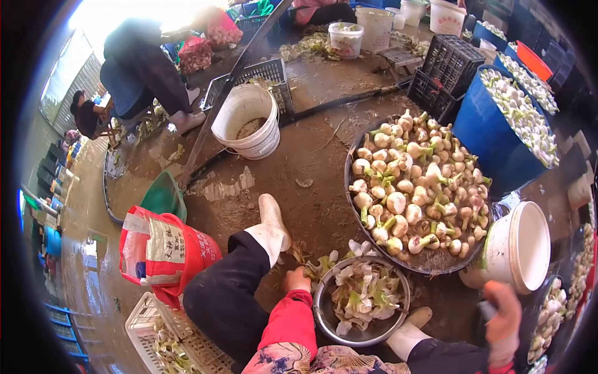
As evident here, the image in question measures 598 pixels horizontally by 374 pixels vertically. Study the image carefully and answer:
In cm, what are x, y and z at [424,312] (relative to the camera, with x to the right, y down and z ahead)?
(41.7, 46.7, 55.5)

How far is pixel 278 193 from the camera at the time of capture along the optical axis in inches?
31.78

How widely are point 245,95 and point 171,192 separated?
59.2 centimetres

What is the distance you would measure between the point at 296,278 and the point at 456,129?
1034 mm

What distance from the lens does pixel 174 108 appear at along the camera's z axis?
858 millimetres

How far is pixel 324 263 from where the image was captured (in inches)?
25.74

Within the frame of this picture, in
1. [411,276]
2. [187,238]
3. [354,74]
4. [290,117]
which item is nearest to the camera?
[187,238]

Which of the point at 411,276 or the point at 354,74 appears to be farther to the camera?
the point at 354,74

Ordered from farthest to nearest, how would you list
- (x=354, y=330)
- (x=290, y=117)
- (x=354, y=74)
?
(x=354, y=74) > (x=290, y=117) > (x=354, y=330)

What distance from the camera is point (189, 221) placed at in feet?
2.63

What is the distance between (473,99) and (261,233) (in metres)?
1.02

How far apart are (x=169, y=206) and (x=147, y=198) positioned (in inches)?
6.70

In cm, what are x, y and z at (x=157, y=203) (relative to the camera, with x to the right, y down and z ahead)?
(-83.6, 5.8, 75.6)

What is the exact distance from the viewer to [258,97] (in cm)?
74.3

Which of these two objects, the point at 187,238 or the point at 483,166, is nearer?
the point at 187,238

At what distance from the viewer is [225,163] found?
899 mm

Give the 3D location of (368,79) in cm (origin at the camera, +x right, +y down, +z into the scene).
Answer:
(35.0, -75.8, 110.6)

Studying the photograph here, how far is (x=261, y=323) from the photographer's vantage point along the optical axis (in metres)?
0.36

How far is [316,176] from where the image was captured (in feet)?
2.71

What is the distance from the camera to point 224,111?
718 mm

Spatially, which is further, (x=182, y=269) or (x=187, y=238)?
(x=187, y=238)

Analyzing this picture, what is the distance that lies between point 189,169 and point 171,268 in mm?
455

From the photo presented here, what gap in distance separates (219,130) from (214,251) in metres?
0.50
